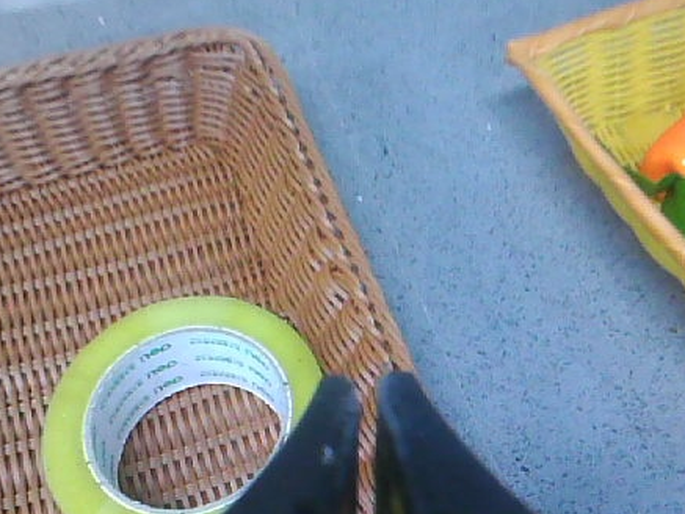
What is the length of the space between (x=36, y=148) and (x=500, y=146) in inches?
10.71

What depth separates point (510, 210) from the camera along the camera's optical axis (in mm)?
452

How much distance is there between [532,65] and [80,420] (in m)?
0.292

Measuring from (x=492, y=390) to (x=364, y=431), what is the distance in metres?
0.301

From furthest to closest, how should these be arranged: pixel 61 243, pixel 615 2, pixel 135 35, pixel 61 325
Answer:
pixel 615 2 → pixel 135 35 → pixel 61 243 → pixel 61 325

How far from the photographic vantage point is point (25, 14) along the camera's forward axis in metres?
0.540

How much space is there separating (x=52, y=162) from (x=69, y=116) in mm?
29

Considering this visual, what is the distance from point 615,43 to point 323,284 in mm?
238

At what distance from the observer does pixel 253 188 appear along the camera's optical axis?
42.2cm

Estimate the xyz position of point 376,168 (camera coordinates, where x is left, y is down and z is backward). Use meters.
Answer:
(-0.021, -0.054, -0.470)

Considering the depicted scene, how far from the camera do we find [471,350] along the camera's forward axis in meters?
0.399

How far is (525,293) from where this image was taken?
1.376 feet

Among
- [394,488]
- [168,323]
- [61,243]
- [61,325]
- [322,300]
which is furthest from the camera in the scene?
[61,243]

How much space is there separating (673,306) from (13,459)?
13.21 inches

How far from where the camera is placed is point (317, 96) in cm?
50.5

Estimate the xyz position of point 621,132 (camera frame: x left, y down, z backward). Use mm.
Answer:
(-173, -77, -475)

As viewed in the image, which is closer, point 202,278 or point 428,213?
point 202,278

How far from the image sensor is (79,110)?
1.402 feet

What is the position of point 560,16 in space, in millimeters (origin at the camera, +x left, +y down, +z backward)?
(-158, -175, -557)

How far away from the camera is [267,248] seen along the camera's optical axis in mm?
406

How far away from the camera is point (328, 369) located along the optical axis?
1.168 feet

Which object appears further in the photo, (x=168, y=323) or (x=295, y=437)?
(x=168, y=323)

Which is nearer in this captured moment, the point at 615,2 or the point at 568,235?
the point at 568,235
